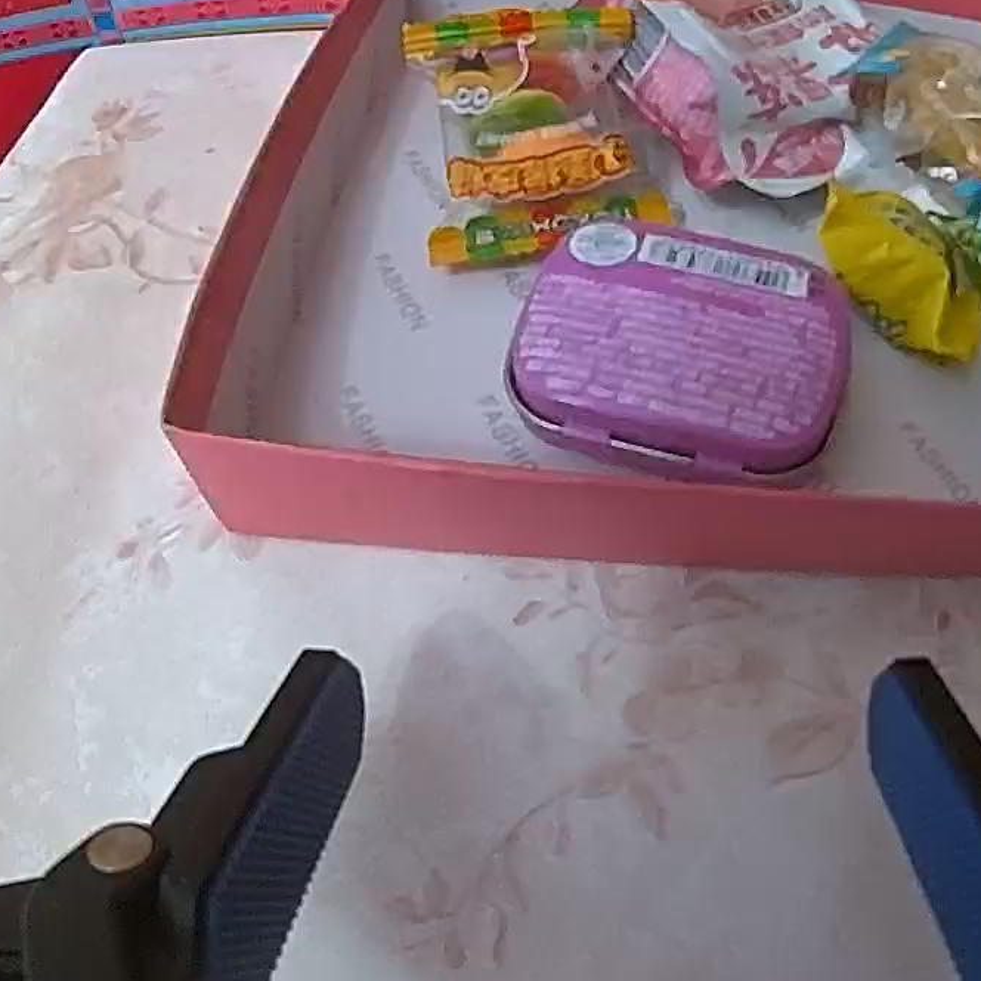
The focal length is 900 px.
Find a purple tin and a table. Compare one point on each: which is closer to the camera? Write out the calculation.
Purple tin: at (681, 358), depth ≈ 15.0 cm
Table: at (575, 975), depth ≈ 11.0 cm
Depths: 11.0 < 15.0
Closer to the camera: table
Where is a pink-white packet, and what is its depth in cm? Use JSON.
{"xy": [745, 67], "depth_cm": 17.0}
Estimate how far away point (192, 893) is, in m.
0.066
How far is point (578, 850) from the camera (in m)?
0.121
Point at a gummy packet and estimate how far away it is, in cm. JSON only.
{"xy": [534, 141], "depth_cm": 17.4}
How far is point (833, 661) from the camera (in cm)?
13.9
